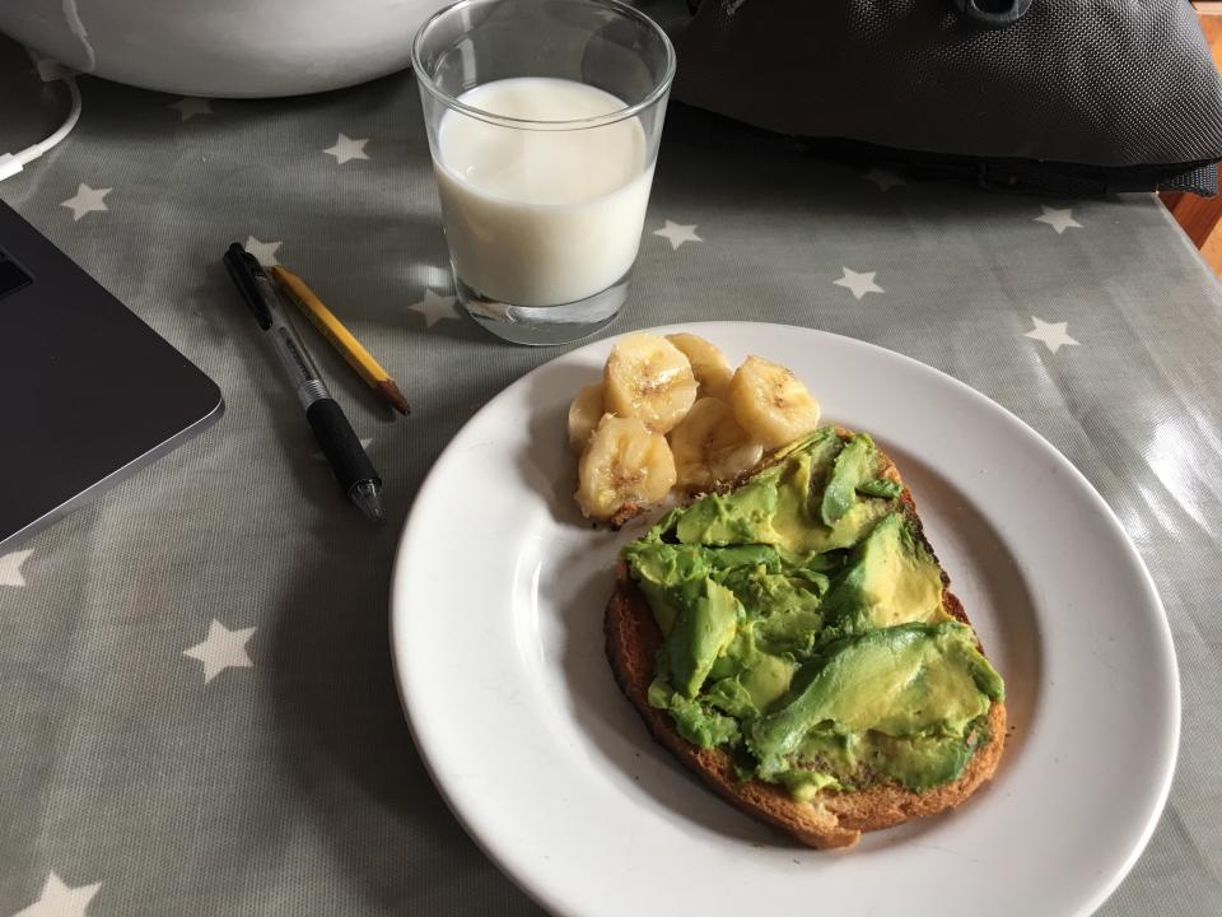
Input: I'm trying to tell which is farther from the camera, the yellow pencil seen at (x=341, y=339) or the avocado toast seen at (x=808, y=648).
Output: yellow pencil
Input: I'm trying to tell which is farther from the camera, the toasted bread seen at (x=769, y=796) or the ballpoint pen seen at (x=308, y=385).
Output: ballpoint pen
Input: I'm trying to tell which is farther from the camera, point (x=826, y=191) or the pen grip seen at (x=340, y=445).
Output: point (x=826, y=191)
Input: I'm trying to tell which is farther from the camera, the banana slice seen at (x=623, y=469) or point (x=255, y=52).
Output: point (x=255, y=52)
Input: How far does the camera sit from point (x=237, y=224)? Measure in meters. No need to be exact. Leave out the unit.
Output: 0.55
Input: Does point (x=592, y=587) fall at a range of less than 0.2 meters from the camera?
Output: no
